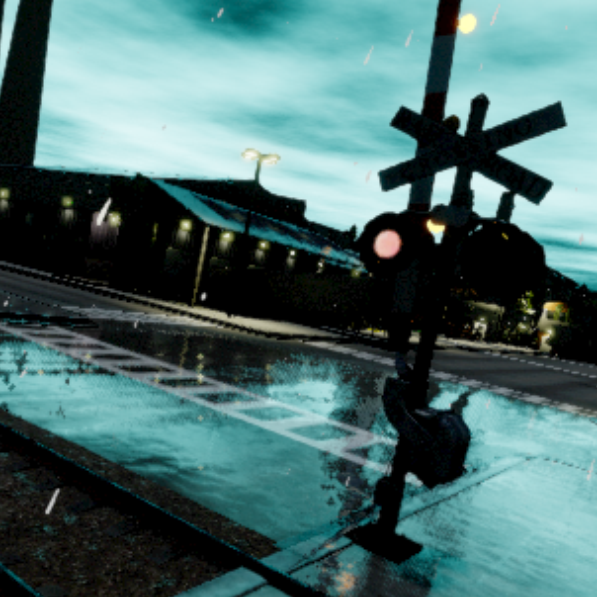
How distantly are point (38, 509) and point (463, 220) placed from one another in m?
5.55

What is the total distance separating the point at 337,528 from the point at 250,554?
181 centimetres

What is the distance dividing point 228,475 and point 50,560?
165 inches

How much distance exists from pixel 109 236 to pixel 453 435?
1712 inches

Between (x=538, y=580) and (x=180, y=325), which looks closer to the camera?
(x=538, y=580)

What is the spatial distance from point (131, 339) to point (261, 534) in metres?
15.6

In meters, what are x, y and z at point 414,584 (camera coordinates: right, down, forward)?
(1.14, 2.94, 6.59)

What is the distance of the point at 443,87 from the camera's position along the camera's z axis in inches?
298

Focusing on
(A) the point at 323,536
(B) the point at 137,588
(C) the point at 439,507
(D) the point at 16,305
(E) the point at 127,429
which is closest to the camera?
(B) the point at 137,588

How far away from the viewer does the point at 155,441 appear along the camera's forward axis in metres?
10.3

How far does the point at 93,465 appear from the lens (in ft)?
27.1

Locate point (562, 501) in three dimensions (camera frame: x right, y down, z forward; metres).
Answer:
(4.43, 3.51, 11.41)

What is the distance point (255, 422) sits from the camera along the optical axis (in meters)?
13.4

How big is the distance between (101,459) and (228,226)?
1338 inches

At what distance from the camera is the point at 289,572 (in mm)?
6121

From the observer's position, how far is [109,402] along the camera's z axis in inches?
484

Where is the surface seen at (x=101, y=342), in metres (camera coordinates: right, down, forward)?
(-6.40, 1.46, 19.68)

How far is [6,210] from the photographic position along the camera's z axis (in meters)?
51.1

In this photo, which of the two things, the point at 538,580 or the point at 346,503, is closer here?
the point at 538,580

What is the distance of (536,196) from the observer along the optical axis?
684 centimetres

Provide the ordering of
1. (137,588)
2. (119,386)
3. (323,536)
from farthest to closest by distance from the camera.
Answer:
(119,386) → (323,536) → (137,588)

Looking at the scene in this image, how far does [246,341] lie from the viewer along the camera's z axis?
29.4 metres
